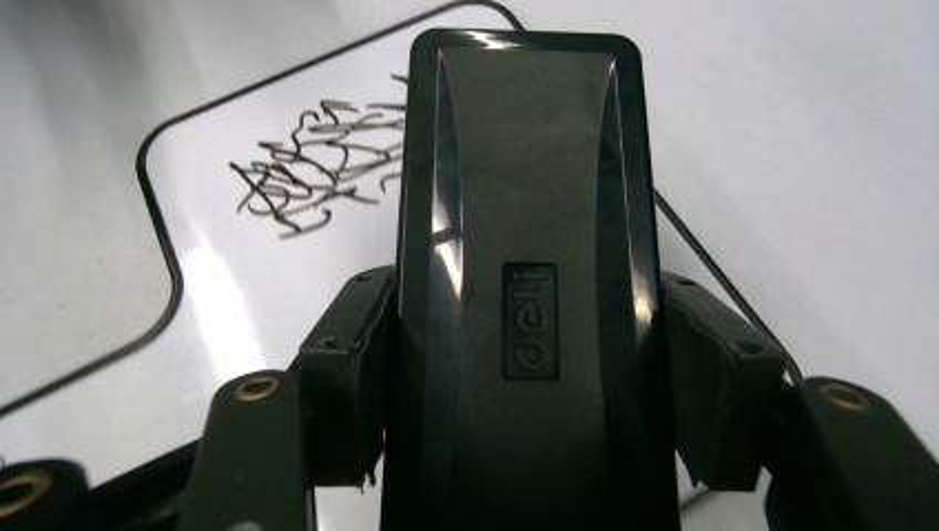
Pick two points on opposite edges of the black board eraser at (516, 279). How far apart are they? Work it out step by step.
Actual size ≈ 4.2 cm
Opposite edges: (397, 279), (656, 279)
Apparent size = 656 − 397 = 259 px
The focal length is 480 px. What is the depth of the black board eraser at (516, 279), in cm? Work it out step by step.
Depth = focal length × actual size / apparent size = 480 × 4.2 / 259 = 7.8 cm
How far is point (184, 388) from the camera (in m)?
0.150
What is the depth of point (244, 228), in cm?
17.1
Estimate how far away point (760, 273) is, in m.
0.162
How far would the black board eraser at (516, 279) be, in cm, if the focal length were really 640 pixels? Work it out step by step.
Depth = focal length × actual size / apparent size = 640 × 4.2 / 259 = 10.4 cm
